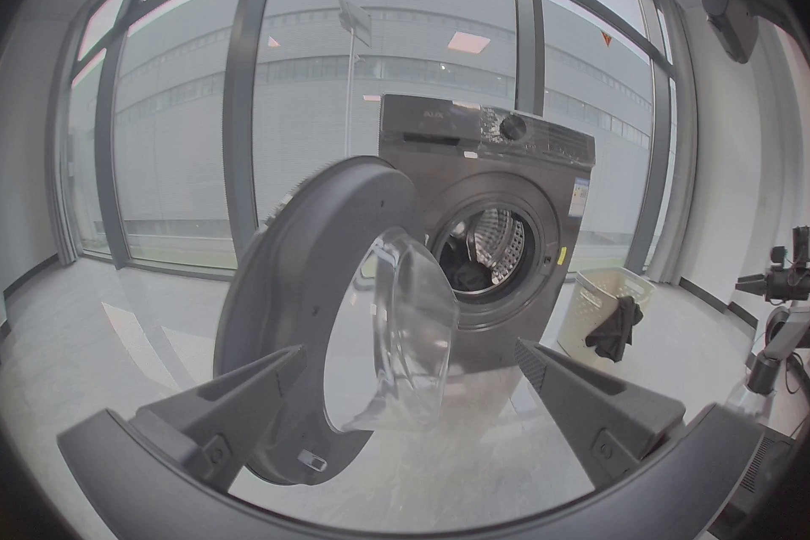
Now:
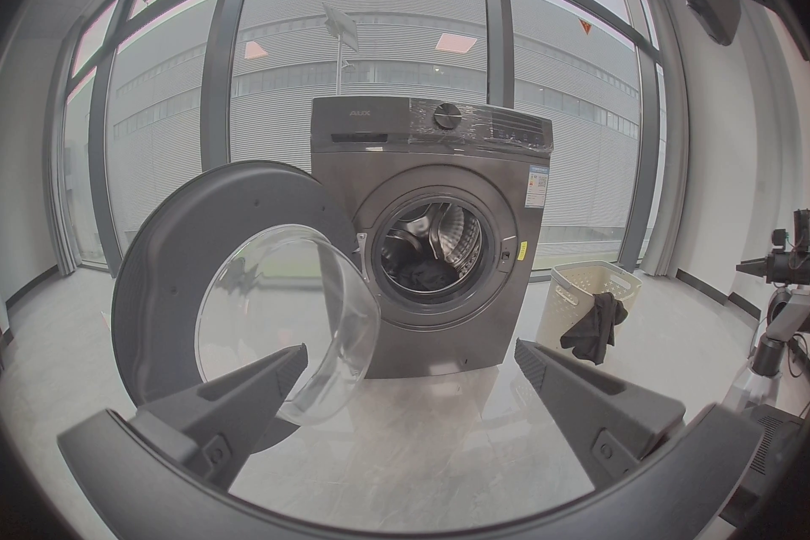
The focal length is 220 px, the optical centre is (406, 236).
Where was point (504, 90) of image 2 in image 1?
[535, 98]
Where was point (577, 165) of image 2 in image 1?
[594, 173]
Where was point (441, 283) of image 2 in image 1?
[481, 284]
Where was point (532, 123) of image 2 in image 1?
[579, 138]
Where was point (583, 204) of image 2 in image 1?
[597, 211]
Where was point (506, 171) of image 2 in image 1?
[555, 182]
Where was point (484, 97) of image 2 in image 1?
[511, 102]
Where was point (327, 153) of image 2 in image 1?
[399, 152]
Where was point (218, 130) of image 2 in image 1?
[241, 120]
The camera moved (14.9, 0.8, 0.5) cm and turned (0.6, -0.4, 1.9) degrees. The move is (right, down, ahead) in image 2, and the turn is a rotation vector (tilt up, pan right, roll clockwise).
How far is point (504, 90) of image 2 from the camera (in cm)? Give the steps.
Same point in image 1: (535, 98)
Lens distortion: too large to triangulate
Estimated depth ~ 89.1 cm
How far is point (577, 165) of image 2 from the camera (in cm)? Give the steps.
Same point in image 1: (594, 173)
Lens distortion: too large to triangulate
Estimated depth ~ 116.0 cm
